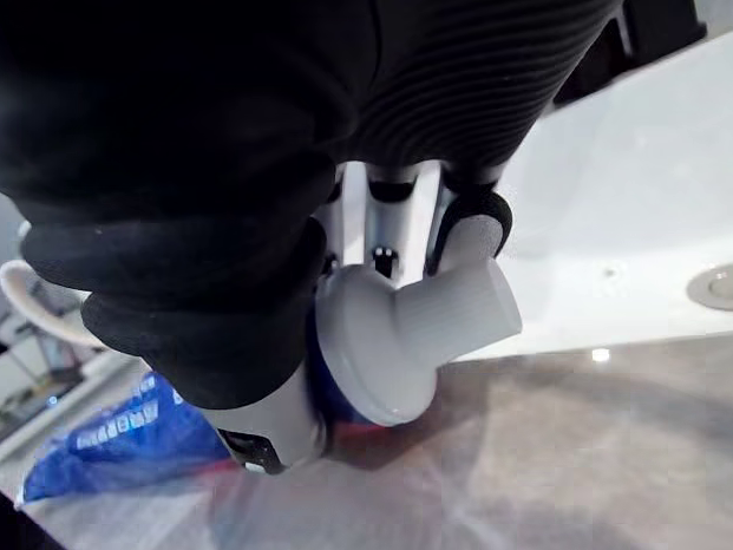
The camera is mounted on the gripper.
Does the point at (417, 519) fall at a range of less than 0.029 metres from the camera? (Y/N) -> N.
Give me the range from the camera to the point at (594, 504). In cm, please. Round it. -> 6 centimetres.
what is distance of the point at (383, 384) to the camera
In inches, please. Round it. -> 3 inches.
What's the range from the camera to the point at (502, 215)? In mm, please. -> 126 millimetres.
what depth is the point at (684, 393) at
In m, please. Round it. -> 0.11 metres.
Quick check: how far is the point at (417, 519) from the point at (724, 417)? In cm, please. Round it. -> 9 centimetres.
